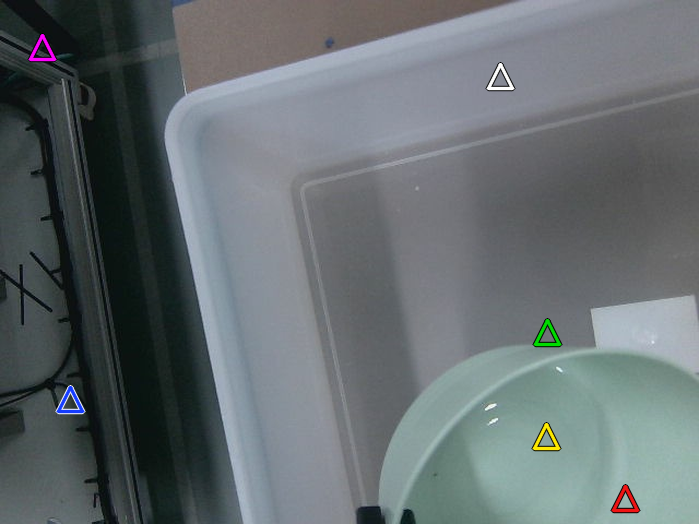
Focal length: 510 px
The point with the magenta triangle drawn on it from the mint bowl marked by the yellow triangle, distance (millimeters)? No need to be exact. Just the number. 1347
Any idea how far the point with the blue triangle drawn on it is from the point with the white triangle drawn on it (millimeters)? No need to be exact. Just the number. 1175
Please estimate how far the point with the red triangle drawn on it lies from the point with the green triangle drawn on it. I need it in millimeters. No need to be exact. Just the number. 74
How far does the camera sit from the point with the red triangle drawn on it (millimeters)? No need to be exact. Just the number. 202
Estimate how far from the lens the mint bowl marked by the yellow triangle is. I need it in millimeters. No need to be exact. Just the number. 213
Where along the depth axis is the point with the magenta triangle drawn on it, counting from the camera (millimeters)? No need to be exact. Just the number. 1150
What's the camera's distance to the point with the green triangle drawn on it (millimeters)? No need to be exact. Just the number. 241
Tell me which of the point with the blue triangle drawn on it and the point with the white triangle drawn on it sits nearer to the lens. point with the white triangle drawn on it
